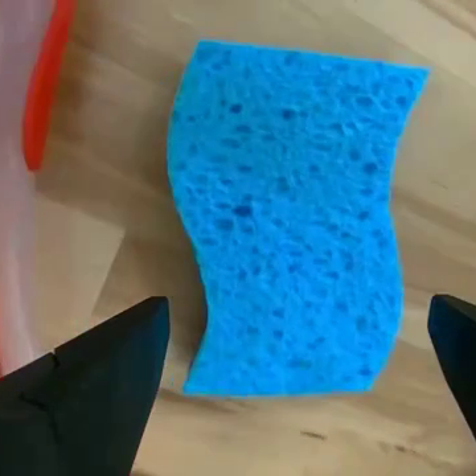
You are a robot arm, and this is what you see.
Find the depth of the blue sponge at (291, 218).
a. 62 millimeters b. 127 millimeters
b
Give the up/down error between the gripper's forward axis and the blue sponge at (291, 218), measured in the wrist camera view.
16 millimeters up
Which way, and how far, should the hand shift sideways to be centered on the blue sponge at (291, 218)?
3 millimeters to the left
